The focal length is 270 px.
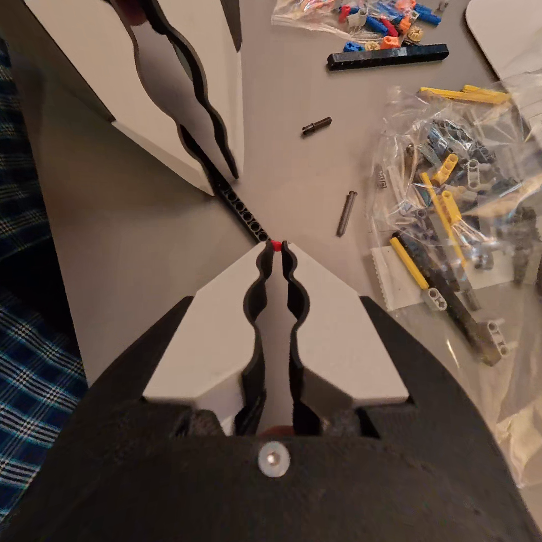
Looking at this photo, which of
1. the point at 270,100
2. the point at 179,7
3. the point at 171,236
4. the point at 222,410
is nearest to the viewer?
the point at 222,410

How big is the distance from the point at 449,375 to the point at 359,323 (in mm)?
26

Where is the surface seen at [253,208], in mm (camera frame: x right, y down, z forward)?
(-11, -41, 179)

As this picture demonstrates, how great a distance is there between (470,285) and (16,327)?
300 mm

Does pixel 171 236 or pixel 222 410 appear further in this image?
pixel 171 236

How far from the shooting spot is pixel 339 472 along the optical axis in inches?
1.87

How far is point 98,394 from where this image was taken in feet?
0.21

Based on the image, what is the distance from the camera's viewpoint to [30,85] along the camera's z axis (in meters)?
0.18

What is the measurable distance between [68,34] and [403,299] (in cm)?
20.3

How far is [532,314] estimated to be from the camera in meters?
0.18

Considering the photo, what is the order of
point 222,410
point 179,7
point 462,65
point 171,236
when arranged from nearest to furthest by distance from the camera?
point 222,410
point 179,7
point 171,236
point 462,65

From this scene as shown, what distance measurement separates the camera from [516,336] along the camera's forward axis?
0.579 ft

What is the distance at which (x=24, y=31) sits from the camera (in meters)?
0.10

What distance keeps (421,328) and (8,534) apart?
0.19 meters

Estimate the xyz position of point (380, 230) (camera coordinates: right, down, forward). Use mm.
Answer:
(74, -27, 182)

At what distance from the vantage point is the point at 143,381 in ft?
0.22

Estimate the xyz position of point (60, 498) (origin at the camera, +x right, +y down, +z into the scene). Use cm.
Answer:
(-3.6, 3.9, 4.8)

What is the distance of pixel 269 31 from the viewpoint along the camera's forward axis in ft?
0.68

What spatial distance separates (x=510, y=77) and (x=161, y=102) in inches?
10.96

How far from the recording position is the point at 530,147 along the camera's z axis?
0.657 feet

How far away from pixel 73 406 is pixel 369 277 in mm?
216

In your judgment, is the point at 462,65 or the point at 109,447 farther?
the point at 462,65

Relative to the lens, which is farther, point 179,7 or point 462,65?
point 462,65
